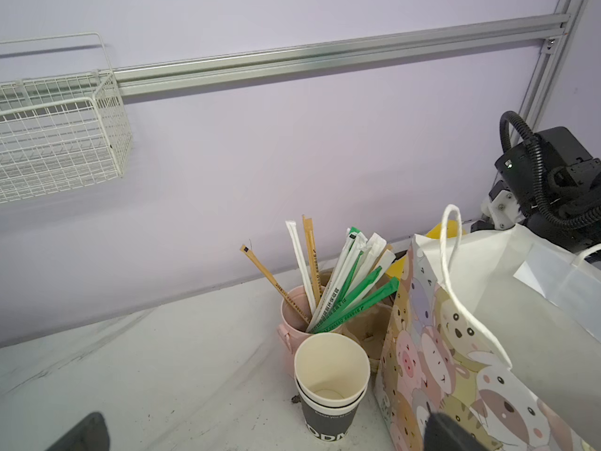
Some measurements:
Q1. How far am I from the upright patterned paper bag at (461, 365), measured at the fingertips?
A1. 0.212 metres.

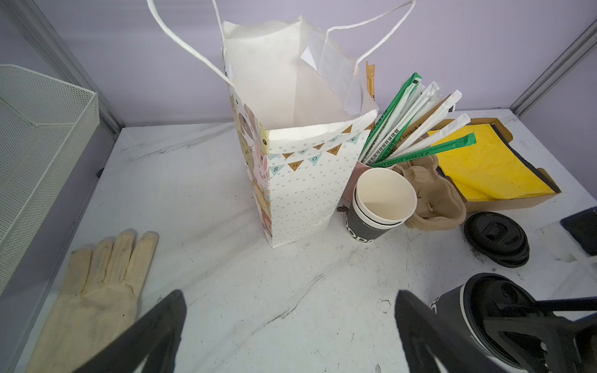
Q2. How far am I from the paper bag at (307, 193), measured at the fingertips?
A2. 0.188 metres.

